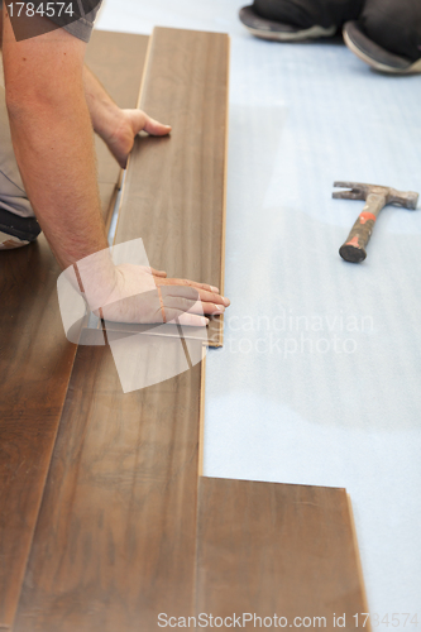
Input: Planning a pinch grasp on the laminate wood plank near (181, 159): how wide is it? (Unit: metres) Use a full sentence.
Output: For the laminate wood plank near (181, 159), the width is 0.19 metres.
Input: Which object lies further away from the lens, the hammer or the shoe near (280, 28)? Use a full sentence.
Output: Looking at the hammer and the shoe near (280, 28), the one further back is the shoe.
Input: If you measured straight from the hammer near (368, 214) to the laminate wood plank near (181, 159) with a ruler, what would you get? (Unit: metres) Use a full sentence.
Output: In the real scene, the hammer near (368, 214) and the laminate wood plank near (181, 159) are separated by 0.39 metres, point to point.
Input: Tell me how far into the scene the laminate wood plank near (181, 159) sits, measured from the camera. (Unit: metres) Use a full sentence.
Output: The distance from the camera to the laminate wood plank near (181, 159) is 1.60 metres.
